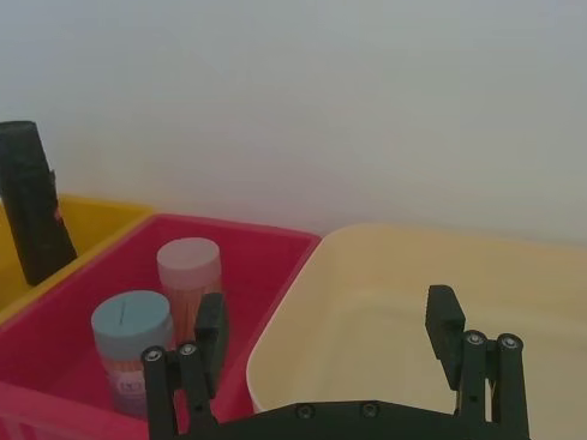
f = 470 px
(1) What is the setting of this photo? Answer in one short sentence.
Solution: Several colourful open bins sit side by side in front of a plain, pale wall.
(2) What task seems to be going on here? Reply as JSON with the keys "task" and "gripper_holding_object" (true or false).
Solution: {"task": "sorting or moving items between bins", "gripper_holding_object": false}
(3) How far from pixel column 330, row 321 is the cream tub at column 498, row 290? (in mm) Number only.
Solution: 156
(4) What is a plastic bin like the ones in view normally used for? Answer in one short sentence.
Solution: It is normally used for storing or sorting items.
